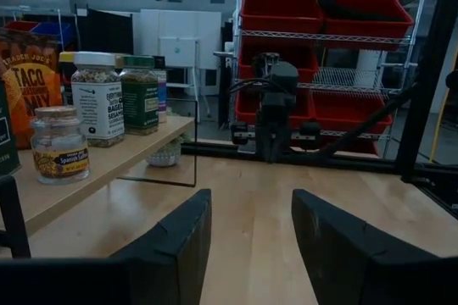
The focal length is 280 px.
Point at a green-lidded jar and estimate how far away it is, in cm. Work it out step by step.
Pixel: (138, 76)
Opposite edges: (136, 56), (144, 135)
Size in pixels = √((144 - 136)² + (135 - 56)²) = 79 px
True size ≈ 10.4 cm
Distance = focal length · true size / size in pixels = 280 · 10.4 / 79 = 36.9 cm
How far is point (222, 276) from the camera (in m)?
0.331
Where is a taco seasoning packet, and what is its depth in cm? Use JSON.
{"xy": [19, 52], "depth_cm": 27.9}
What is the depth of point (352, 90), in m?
1.981
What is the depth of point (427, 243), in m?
0.422
